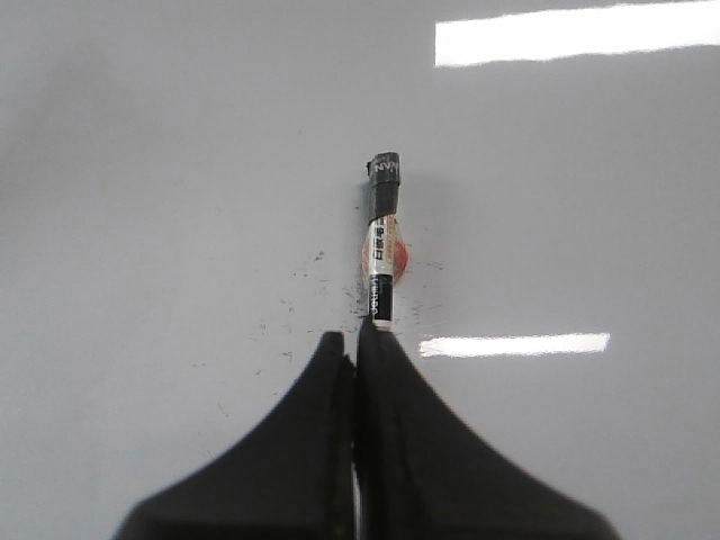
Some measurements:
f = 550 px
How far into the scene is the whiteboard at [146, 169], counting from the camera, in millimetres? about 384 millimetres
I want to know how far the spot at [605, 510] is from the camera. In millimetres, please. about 322 millimetres
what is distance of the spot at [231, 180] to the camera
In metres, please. about 0.380 metres
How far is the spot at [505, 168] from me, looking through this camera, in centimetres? about 37.6 centimetres
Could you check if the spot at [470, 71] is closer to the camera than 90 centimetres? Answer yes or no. yes
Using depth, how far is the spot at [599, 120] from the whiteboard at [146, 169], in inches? about 12.4 inches
